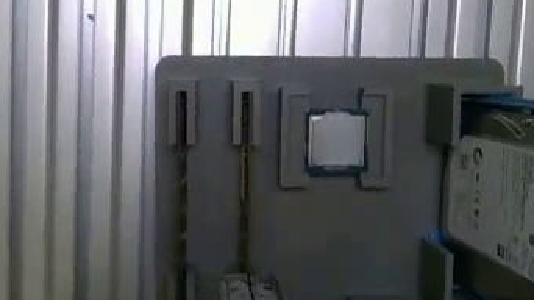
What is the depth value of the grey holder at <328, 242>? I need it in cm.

37.0cm

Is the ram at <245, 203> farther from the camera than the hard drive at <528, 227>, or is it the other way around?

the ram

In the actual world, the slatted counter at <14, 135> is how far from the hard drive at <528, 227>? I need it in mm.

279mm

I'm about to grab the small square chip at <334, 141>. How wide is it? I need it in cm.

3.3cm

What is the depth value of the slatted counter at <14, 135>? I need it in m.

0.370m

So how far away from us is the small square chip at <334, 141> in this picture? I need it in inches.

13.9in

